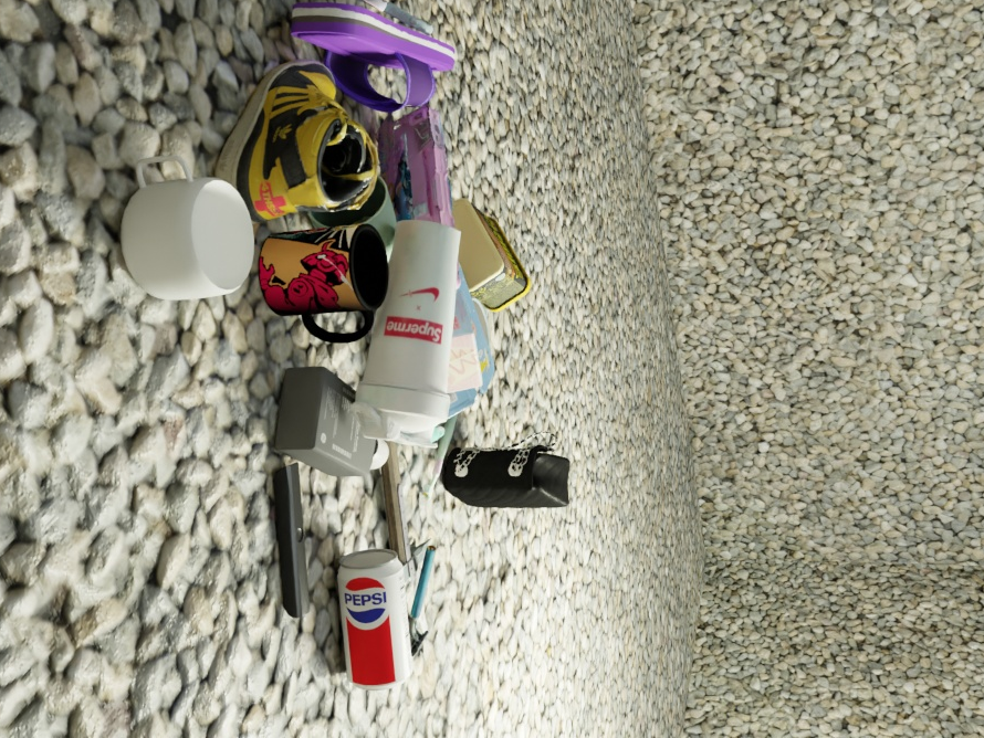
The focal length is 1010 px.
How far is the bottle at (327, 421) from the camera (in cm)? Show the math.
Edge pixels: (271, 443), (378, 443)
Actual size parallel to the image plane ≈ 11.0 cm
Size in pixels = 378 − 271 = 107 px
Distance = focal length × actual size ÷ size in pixels = 1010 × 11.0 ÷ 107 = 103.8 cm
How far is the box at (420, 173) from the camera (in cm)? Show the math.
Edge pixels: (426, 104), (440, 224)
Actual size parallel to the image plane ≈ 13.6 cm
Size in pixels = √((440 − 426)² + (224 − 104)²) = 121 px
Distance = focal length × actual size ÷ size in pixels = 1010 × 13.6 ÷ 121 = 113.5 cm
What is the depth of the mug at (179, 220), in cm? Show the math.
Edge pixels: (176, 156), (176, 301)
Actual size parallel to the image plane ≈ 11.3 cm
Size in pixels = 301 − 156 = 145 px
Distance = focal length × actual size ÷ size in pixels = 1010 × 11.3 ÷ 145 = 78.7 cm
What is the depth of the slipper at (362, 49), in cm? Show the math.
Edge pixels: (294, 5), (452, 69)
Actual size parallel to the image plane ≈ 18.3 cm
Size in pixels = √((452 − 294)² + (69 − 5)²) = 170 px
Distance = focal length × actual size ÷ size in pixels = 1010 × 18.3 ÷ 170 = 108.7 cm
